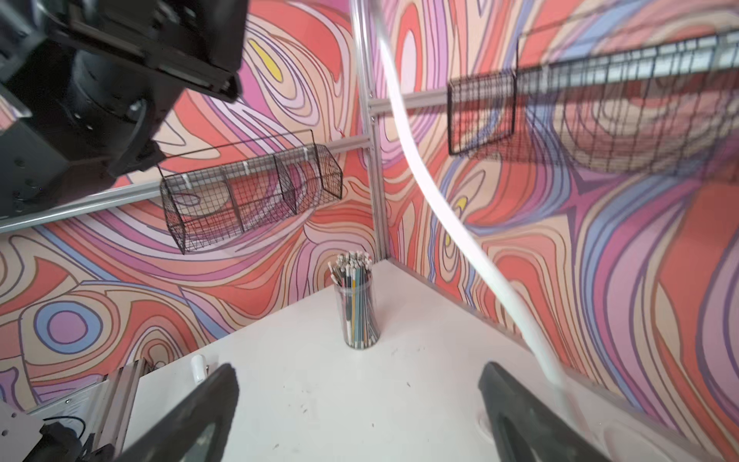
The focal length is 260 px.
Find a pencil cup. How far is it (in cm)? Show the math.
Pixel: (355, 299)
Edges: (339, 318), (374, 313)
Apparent size = sqrt((374 - 339)**2 + (318 - 313)**2) = 35 px
True size ~ 7.3 cm
Depth = focal length * true size / apparent size = 260 * 7.3 / 35 = 54.2 cm
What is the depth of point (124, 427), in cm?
47.8
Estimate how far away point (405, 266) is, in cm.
84.2
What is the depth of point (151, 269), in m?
0.597
